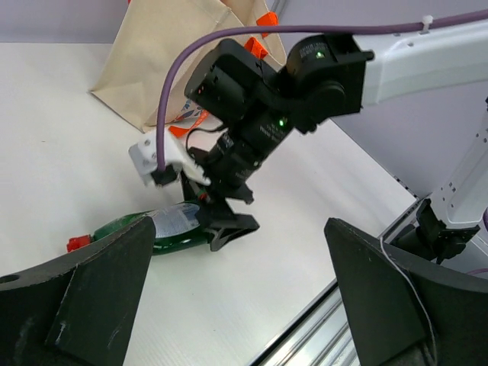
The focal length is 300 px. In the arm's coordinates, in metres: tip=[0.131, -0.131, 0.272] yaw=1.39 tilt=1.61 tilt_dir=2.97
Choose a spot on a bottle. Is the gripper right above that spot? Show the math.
Bottle: pixel (178, 230)
Where the gripper would land: (156, 352)
Offset right in the picture ~ -0.006 m (measured in the arm's xy plane; from this camera angle, the point appears right of the landing spot)
Offset up in the picture ~ 0.124 m
Picture right, in the arm's axes = (cos(yaw), sin(yaw)) = (cos(1.39), sin(1.39)) = (0.180, 0.984)
Picture up, in the arm's axes = (-sin(yaw), cos(yaw)) = (-0.984, 0.180)
Move = offset right * picture right + offset up * picture up = -0.006 * (0.180, 0.984) + 0.124 * (-0.984, 0.180) = (-0.123, 0.016) m
Goal = tip + move = (0.131, -0.131) + (-0.123, 0.016) = (0.008, -0.115) m
Distance to move = sqrt((-0.123)**2 + 0.016**2) = 0.124 m
Lined up (within 0.02 m)? 0.124 >= 0.02, so no
